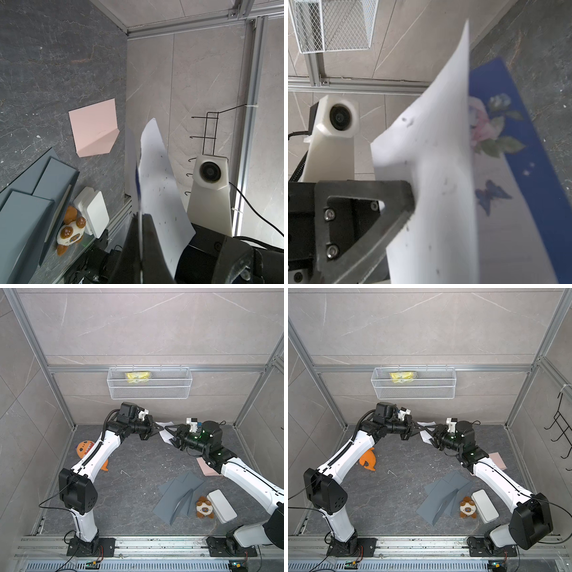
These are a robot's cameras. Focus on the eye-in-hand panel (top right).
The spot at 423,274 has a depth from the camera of 9 cm.
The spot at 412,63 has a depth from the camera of 69 cm.
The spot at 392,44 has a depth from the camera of 59 cm.
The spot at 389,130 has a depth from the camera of 13 cm.
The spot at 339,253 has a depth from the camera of 12 cm.
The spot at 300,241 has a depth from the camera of 13 cm.
